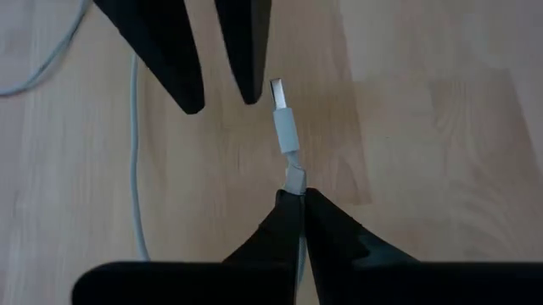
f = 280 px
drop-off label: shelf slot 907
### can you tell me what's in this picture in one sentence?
black gripper jaws hold a white cable with a metal-tipped plug over a light wooden surface, with two more black pointed pieces at the top.

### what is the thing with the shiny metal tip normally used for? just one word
charging

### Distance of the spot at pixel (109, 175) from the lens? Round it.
20 centimeters

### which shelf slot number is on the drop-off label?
it's shelf slot 907.

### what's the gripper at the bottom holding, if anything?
a white cable

